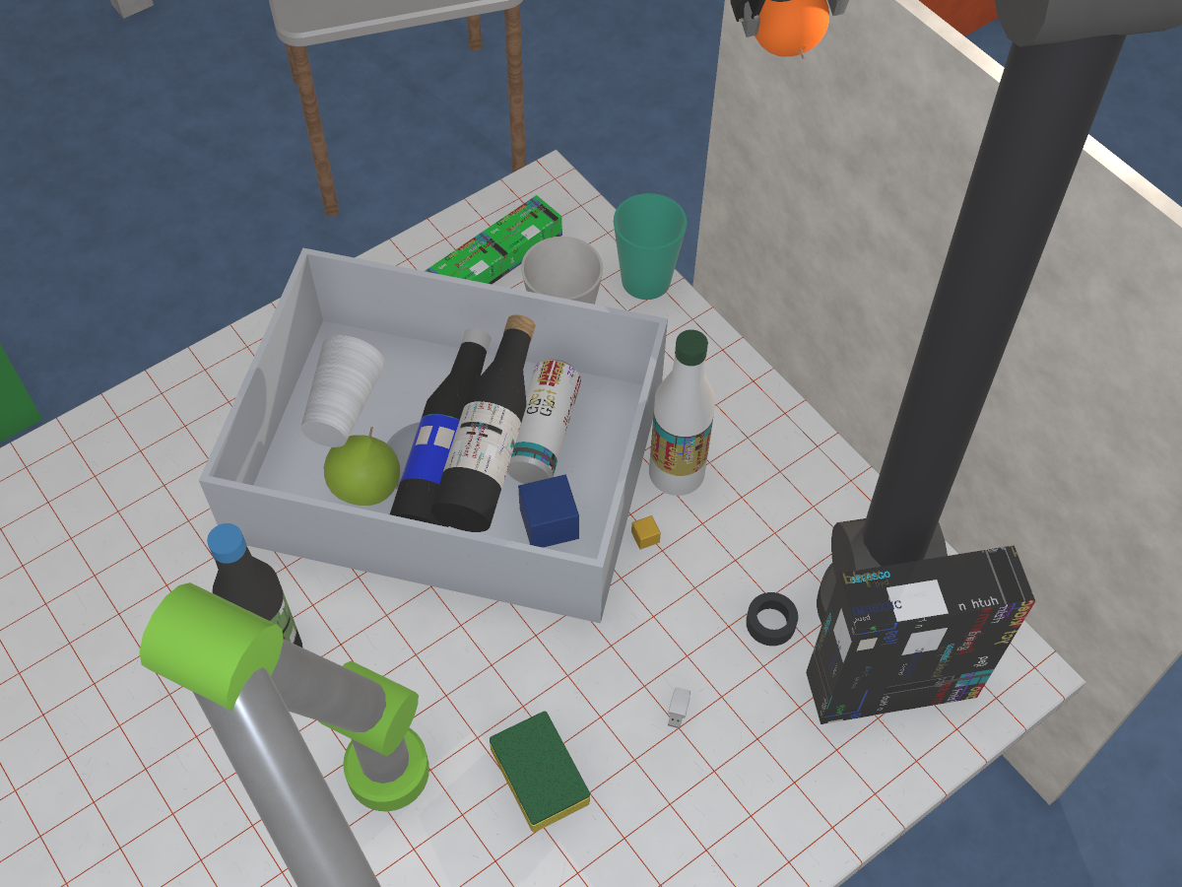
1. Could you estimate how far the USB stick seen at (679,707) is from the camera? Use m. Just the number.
1.39
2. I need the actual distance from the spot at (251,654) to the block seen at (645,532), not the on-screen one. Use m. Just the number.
0.66
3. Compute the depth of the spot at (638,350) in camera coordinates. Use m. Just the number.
1.55
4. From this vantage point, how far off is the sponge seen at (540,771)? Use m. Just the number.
1.33
